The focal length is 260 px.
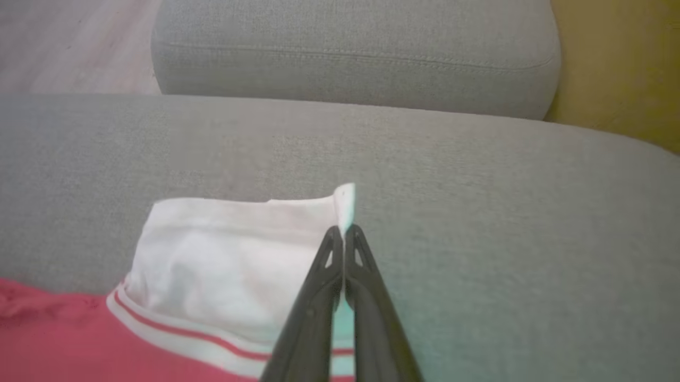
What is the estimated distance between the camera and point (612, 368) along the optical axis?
0.463 ft

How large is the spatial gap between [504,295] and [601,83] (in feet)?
1.05

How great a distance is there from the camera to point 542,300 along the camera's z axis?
0.509ft

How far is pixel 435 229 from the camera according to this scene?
173 mm

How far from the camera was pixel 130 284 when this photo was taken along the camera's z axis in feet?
0.45

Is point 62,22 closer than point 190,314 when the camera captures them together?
No

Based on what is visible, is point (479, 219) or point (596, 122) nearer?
point (479, 219)

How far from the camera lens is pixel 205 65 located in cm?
32.5

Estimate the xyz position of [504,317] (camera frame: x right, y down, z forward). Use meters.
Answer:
(0.096, 0.061, 0.151)

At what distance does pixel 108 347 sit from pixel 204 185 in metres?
0.11

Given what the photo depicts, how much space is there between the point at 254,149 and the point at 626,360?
0.28 metres

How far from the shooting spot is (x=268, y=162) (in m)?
0.20

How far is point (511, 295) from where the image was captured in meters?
0.16

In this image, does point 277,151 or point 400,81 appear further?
point 400,81

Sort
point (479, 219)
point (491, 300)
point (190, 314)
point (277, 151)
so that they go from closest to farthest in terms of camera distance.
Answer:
point (190, 314)
point (491, 300)
point (479, 219)
point (277, 151)

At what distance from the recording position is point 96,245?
0.17 meters

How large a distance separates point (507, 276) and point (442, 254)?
41 mm

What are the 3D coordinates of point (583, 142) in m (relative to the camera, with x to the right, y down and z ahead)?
(0.208, -0.060, 0.216)

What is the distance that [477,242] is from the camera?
0.17 m

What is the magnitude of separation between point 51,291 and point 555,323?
12.18 inches

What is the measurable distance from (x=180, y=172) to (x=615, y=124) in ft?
1.52

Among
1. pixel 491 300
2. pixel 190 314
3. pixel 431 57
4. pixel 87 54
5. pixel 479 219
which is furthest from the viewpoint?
pixel 87 54

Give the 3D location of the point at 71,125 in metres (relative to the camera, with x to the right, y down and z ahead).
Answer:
(-0.238, -0.077, 0.221)
